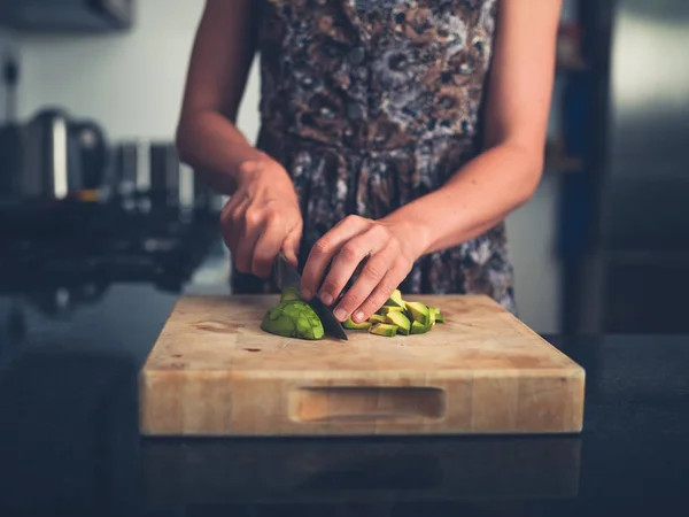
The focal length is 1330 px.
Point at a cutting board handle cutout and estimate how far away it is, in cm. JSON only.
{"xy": [366, 404], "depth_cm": 101.1}
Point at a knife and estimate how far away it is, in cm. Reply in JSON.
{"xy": [320, 308], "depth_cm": 115.1}
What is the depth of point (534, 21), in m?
1.397
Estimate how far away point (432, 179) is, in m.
1.435
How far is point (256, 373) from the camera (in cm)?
100.4
